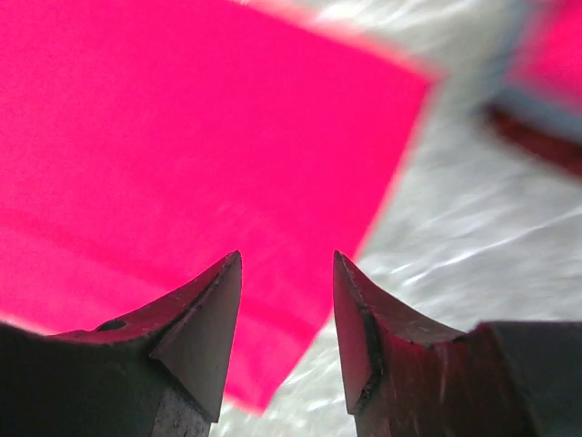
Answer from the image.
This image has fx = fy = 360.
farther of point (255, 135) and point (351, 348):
point (255, 135)
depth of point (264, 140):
24.9 centimeters
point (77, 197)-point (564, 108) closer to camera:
point (564, 108)
